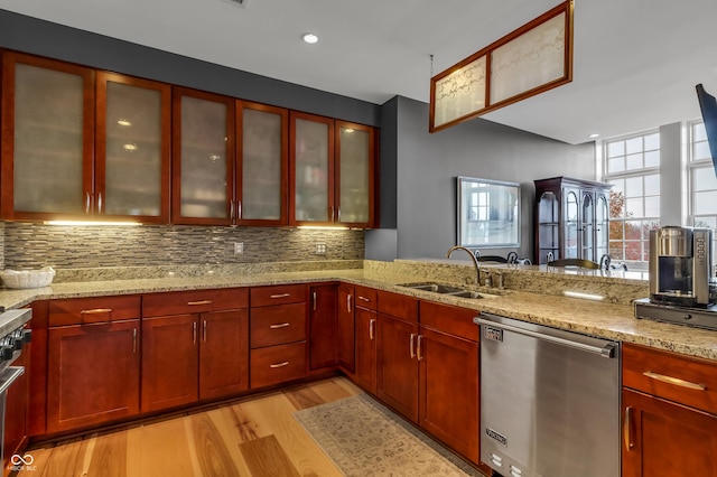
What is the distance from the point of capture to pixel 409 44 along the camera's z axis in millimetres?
2736

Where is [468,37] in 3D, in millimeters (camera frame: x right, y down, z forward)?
(803, -1464, 2635)

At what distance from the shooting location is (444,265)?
2.90 m

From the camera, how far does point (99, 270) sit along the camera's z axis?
279 centimetres

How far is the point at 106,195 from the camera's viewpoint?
104 inches

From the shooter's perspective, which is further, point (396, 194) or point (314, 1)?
point (396, 194)

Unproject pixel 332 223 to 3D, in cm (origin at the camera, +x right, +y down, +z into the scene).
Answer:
(-26, -15, 359)

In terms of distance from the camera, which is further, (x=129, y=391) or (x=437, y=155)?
(x=437, y=155)

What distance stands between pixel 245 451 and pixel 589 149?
21.8ft

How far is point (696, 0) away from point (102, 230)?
4.38m

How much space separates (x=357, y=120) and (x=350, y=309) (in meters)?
1.96

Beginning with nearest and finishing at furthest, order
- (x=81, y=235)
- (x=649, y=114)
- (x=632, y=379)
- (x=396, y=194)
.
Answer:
(x=632, y=379) < (x=81, y=235) < (x=396, y=194) < (x=649, y=114)

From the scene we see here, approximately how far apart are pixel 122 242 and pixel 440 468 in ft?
9.21

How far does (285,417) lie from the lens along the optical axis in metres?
2.54

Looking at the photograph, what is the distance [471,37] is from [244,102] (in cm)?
191

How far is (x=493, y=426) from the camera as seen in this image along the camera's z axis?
5.95ft

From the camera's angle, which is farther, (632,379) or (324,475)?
(324,475)

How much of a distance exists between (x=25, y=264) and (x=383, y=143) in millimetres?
3170

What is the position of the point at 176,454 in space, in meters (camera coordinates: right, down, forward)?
(-1.06, 1.25, 2.10)

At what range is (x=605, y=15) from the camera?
2.38 metres

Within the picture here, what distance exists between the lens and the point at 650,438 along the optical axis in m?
1.29

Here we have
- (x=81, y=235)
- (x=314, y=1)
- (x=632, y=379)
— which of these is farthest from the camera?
(x=81, y=235)

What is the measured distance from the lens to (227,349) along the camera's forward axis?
2717 millimetres
